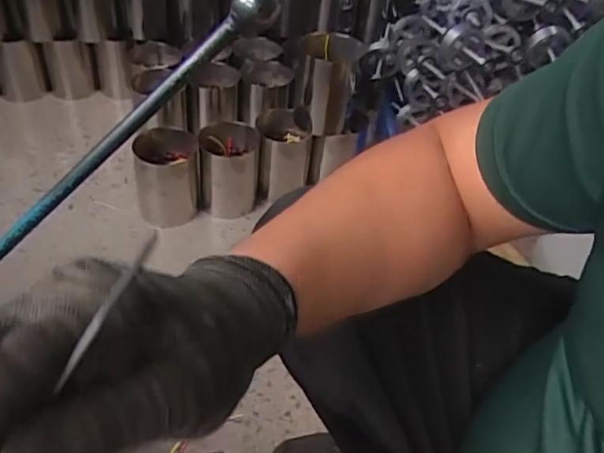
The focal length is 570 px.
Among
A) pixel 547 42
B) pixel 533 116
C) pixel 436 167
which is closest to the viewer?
pixel 533 116

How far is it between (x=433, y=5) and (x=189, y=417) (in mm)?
1175

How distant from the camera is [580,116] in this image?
1.034 feet

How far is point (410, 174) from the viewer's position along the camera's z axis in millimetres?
400

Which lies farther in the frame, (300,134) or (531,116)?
(300,134)

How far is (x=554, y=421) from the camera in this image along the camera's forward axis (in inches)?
12.86

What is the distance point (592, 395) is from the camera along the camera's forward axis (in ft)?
0.940

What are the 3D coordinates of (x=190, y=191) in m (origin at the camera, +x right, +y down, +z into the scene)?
(-0.218, -0.069, 1.107)

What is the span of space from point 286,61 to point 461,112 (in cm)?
97.0

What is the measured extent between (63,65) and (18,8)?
163 mm

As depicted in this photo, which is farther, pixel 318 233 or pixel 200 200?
pixel 200 200

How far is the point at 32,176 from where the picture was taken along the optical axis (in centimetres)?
118.1

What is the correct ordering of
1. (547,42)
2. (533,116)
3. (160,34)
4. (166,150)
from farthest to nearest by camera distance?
(160,34), (166,150), (547,42), (533,116)

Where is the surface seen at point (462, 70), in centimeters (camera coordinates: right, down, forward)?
(29.2, -28.6, 105.7)

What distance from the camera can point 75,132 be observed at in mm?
1303

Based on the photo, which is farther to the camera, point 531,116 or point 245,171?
point 245,171

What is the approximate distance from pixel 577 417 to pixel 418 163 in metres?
0.185

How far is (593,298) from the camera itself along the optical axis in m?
0.308

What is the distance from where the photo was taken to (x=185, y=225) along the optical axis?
1141 millimetres

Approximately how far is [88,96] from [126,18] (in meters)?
0.222

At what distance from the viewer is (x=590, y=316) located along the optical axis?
30.8 cm

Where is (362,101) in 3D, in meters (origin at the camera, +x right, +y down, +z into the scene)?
(0.134, -0.275, 1.264)

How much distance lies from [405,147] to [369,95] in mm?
874
